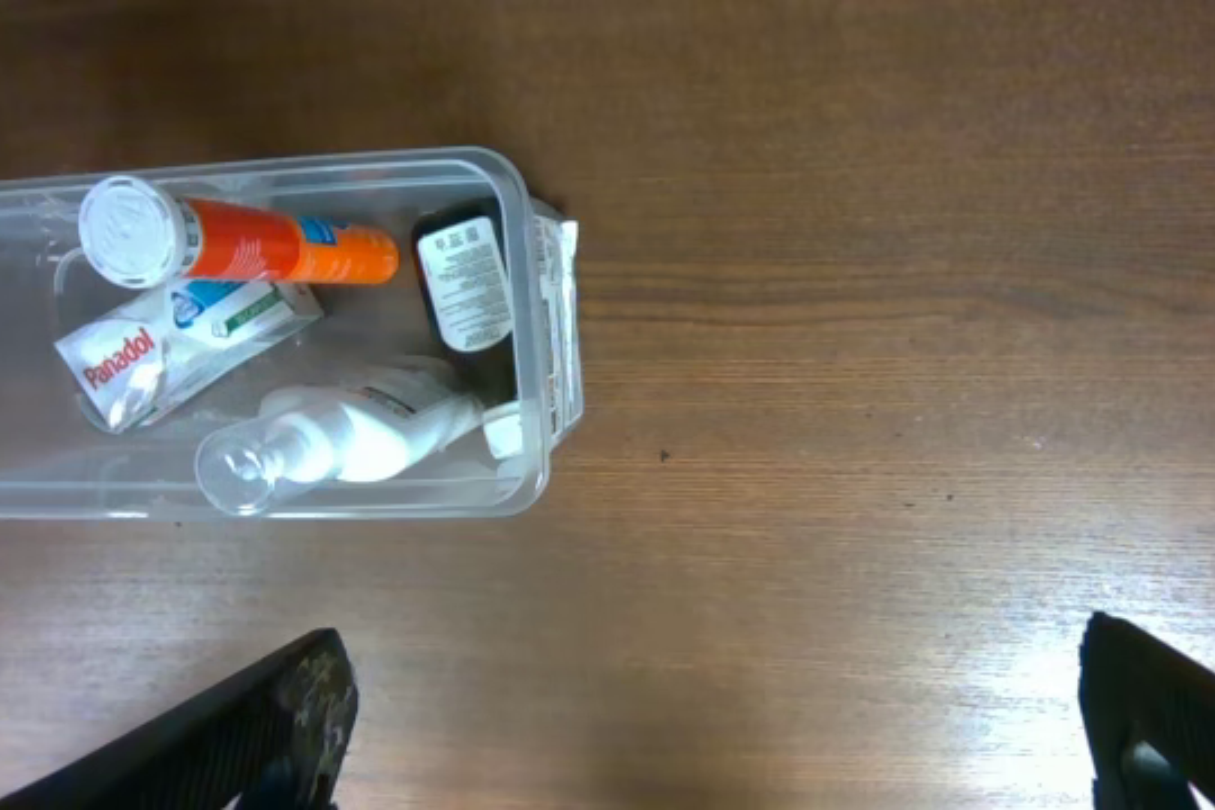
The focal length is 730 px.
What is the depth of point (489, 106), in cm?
34.4
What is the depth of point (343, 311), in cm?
37.1
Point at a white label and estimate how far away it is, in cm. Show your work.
Position in the image: (460, 250)
Edge pixels: (452, 225), (484, 347)
Size in pixels = sqrt((484 - 452)**2 + (347 - 225)**2) = 126 px
Actual size ~ 5.6 cm
Distance = focal length * actual size / size in pixels = 730 * 5.6 / 126 = 32.4 cm
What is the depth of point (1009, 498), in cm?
34.3
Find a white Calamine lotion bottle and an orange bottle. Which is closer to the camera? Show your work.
White Calamine lotion bottle: pixel (349, 435), depth ~ 26.8 cm
Orange bottle: pixel (156, 237), depth ~ 22.6 cm
Comparison: 22.6 < 26.8
Answer: orange bottle
